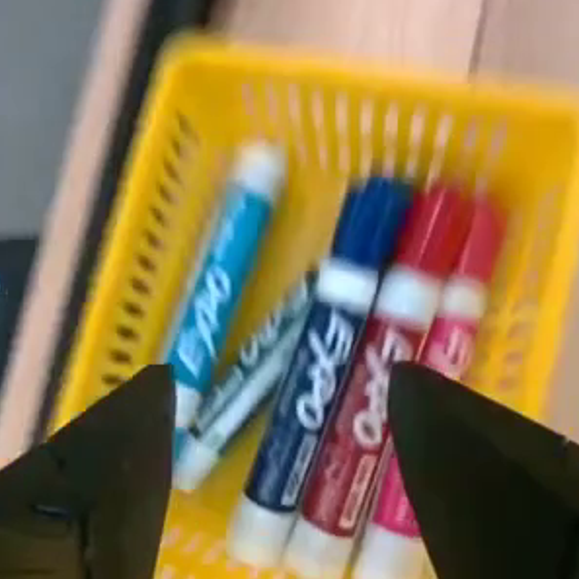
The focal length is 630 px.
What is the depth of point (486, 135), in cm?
16.4
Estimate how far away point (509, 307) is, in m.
0.17
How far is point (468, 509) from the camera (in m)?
0.08
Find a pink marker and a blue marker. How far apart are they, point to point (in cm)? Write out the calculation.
Pink marker: at (388, 572), depth ≈ 17.3 cm
Blue marker: at (375, 203), depth ≈ 17.9 cm
Gap across the image ≈ 10.2 cm
Depth gap = 17.9 - 17.3 = 0.6 cm
Straight-line distance = sqrt(gap across the image^2 + depth gap^2) = sqrt(10.2^2 + 0.6^2) = 10.2 cm
